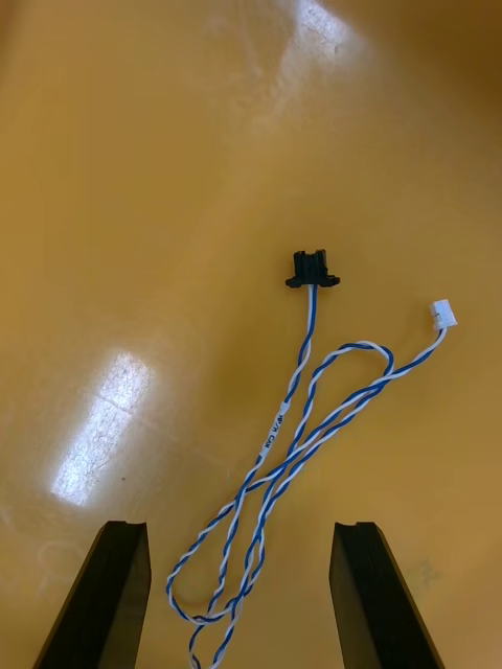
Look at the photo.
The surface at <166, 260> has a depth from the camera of 12.7cm.
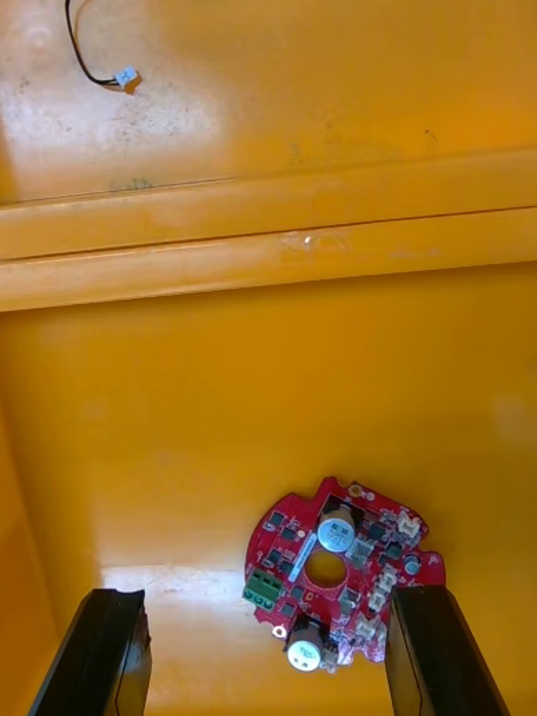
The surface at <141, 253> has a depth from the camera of 16.1cm.
